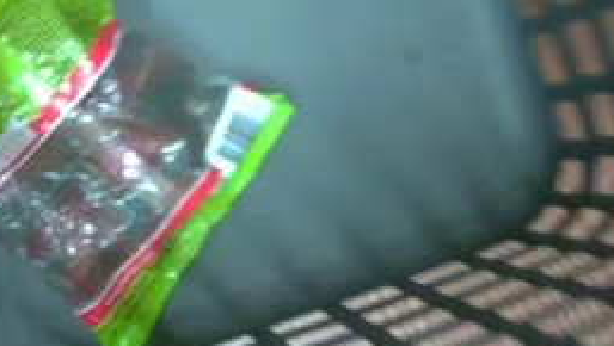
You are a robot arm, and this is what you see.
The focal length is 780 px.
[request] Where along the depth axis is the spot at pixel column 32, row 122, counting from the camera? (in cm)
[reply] Depth: 29.6 cm.
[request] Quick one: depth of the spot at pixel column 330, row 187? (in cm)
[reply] Maybe 39.4 cm.
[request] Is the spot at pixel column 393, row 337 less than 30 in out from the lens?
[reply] Yes.
